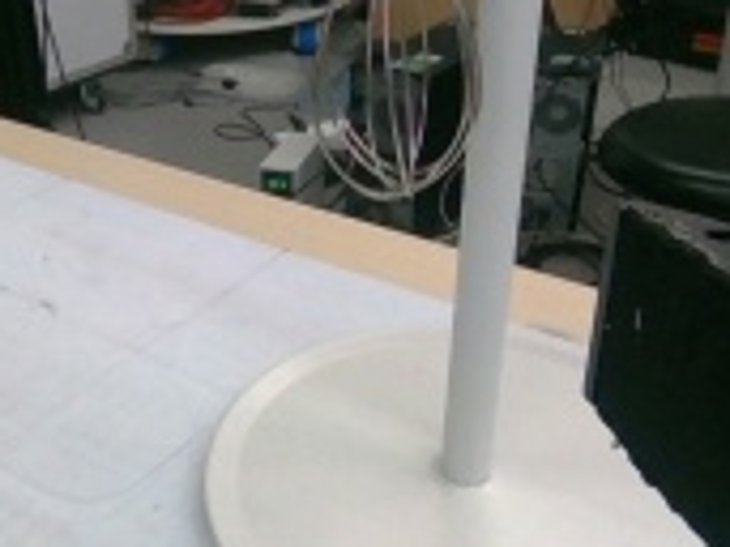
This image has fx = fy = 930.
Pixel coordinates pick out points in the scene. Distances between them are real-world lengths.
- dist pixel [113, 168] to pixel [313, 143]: 137cm
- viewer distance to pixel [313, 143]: 205cm
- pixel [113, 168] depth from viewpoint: 71cm
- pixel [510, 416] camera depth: 42cm
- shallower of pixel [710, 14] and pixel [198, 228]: pixel [198, 228]
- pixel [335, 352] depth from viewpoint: 46cm
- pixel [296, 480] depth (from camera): 38cm
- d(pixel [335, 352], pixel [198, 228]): 18cm
